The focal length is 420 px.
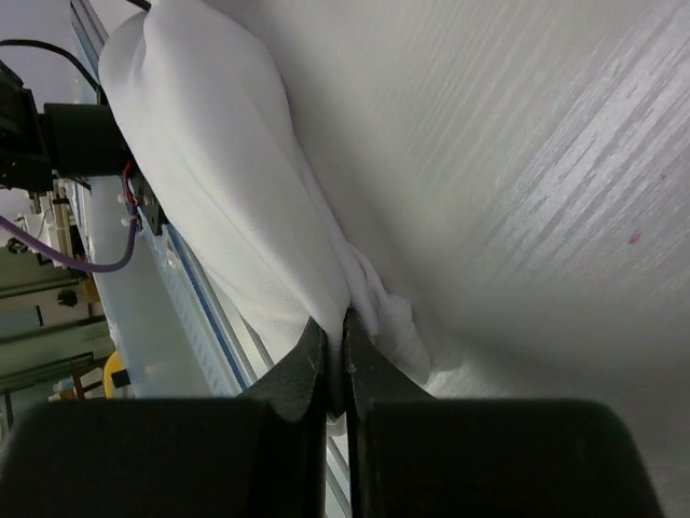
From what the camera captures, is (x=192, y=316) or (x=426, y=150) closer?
(x=426, y=150)

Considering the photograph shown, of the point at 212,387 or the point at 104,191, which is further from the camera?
the point at 104,191

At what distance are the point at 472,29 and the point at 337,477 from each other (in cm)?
11.6

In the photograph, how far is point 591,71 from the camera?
0.090 m

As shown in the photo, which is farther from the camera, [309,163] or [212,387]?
[212,387]

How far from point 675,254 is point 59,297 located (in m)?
3.942

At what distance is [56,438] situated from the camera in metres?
0.032

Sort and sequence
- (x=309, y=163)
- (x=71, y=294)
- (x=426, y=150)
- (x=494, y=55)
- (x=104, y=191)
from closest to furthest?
(x=494, y=55) → (x=426, y=150) → (x=309, y=163) → (x=104, y=191) → (x=71, y=294)

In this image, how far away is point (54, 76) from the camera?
1.947 ft

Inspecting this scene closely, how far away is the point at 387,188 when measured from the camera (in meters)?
0.145

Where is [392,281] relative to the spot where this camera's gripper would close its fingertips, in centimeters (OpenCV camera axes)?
(2.0, -1.3, 0.3)

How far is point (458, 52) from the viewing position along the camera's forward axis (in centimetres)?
11.3

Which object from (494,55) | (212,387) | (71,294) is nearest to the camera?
(494,55)

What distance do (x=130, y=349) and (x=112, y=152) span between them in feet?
1.206

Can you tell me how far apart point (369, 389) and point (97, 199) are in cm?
62.6

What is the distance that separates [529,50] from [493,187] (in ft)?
0.110

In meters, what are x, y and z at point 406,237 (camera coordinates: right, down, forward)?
(0.021, -0.007, 0.142)

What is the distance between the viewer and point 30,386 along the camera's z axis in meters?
3.065

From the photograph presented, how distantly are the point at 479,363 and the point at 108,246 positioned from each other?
1.987 ft

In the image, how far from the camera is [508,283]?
0.377 feet

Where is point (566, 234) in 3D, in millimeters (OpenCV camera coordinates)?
(53, -6, 100)

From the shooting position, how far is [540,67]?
0.098m

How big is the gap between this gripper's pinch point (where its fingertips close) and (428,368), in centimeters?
3.5

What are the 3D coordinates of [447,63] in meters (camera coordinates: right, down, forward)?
(0.029, -0.055, 0.117)

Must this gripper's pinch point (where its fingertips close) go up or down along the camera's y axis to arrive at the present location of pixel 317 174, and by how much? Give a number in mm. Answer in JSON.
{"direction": "up", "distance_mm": 56}

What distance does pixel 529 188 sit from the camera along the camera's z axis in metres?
0.105

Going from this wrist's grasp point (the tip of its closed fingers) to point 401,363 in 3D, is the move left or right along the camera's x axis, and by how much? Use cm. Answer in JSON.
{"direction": "right", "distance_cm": 2.1}
